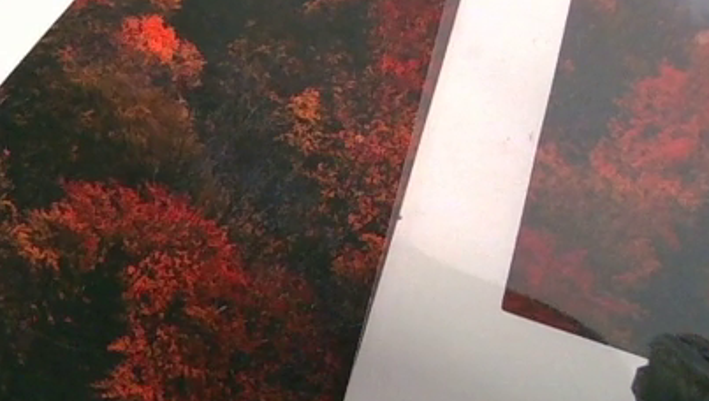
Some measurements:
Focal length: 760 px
Looking through the camera, the point at [108, 123] is about 16.8 centimetres away.
From the viewpoint of this photo, the point at [6, 88] is 16.8 centimetres away.
The camera depth at the point at [64, 400] is 14.8 centimetres.
Looking through the camera, the point at [333, 284] is about 16.3 centimetres away.
